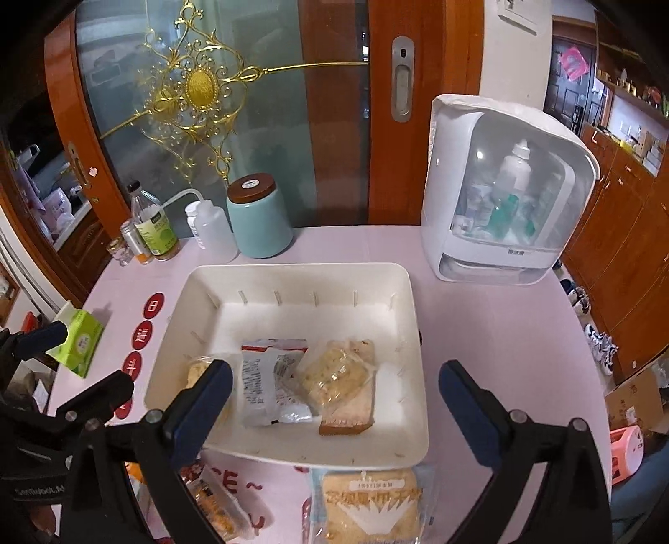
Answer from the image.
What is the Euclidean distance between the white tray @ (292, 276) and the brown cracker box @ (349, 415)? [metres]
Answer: The distance is about 0.20 m.
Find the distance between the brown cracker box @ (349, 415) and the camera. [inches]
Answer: 11 in, roughly.
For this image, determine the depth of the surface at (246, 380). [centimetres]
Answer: The depth is 28 cm.
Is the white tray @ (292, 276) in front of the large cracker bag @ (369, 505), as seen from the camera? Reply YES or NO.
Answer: NO
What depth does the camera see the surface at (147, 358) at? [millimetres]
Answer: Depth: 342 mm.
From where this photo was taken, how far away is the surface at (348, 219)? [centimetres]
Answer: The surface at (348, 219) sits about 56 cm away.
